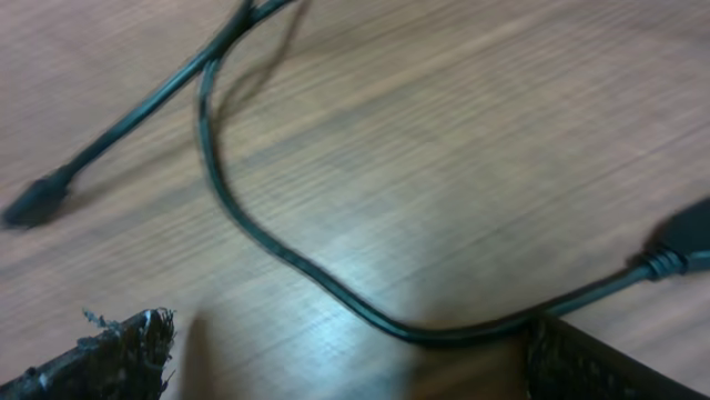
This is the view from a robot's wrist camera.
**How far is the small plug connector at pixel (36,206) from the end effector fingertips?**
12 cm.

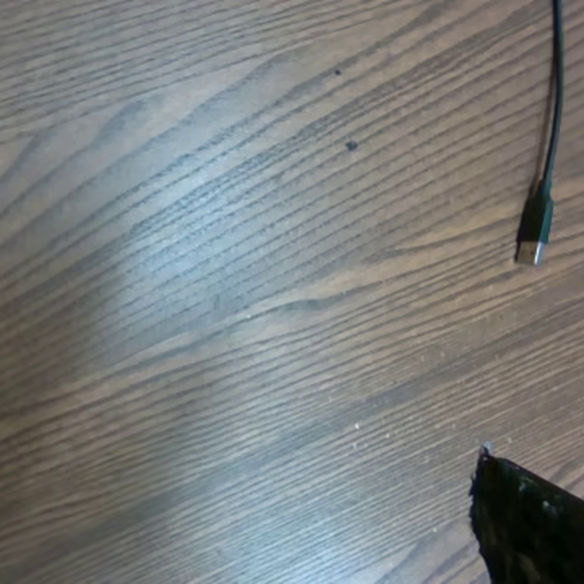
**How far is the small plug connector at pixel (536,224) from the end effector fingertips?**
29 cm.

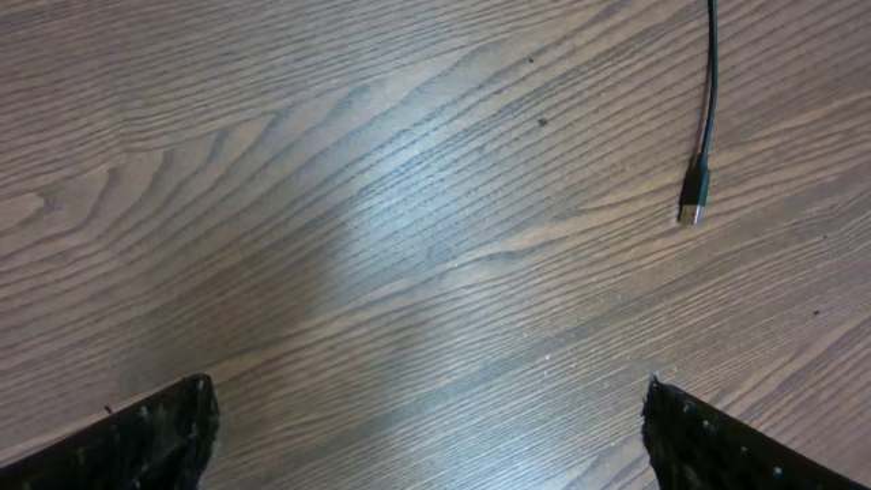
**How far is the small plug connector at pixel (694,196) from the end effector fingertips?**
29 cm.

